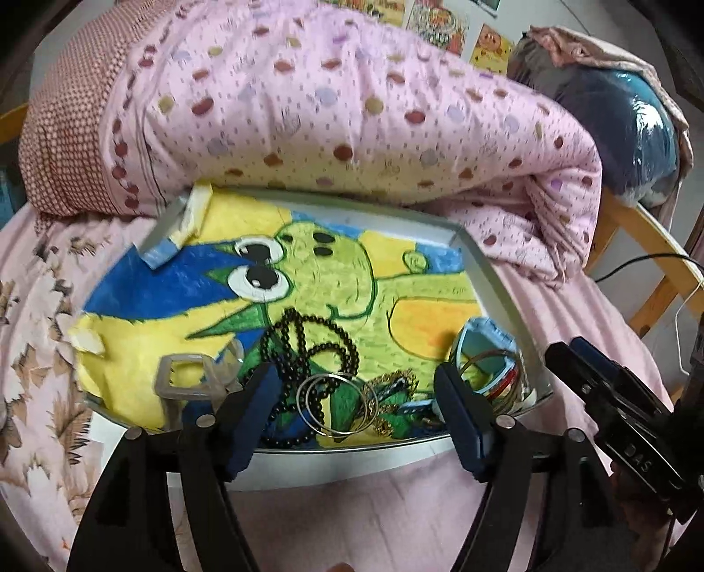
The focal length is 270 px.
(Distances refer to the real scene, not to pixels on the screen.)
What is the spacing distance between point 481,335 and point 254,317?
18.0 centimetres

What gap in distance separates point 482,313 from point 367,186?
184 mm

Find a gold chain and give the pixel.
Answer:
[383, 427]

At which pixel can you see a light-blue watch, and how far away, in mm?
(479, 352), 203 mm

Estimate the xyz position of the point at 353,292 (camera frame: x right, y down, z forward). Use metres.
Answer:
(0.001, -0.004, 0.244)

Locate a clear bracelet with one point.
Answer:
(185, 378)

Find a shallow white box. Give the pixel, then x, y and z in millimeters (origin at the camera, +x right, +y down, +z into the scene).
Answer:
(492, 281), at (157, -16, 276)

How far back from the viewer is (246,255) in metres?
0.24

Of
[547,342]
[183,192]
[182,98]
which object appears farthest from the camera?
[547,342]

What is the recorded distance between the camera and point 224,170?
8.63 inches

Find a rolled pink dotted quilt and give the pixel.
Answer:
(334, 110)

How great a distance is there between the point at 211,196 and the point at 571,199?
46.3 cm

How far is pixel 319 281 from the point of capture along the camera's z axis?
242mm

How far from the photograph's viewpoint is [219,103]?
6.51 inches

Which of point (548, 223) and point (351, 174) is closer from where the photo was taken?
point (351, 174)

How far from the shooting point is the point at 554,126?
0.21 metres

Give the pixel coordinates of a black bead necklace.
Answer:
(307, 339)

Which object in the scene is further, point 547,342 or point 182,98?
point 547,342

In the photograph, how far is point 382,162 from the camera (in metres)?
0.23

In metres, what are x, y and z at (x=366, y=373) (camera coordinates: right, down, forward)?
(0.009, 0.056, 0.191)

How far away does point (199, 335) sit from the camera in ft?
0.57

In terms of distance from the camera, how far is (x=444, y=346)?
0.23m

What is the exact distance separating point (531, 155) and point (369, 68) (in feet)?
0.66
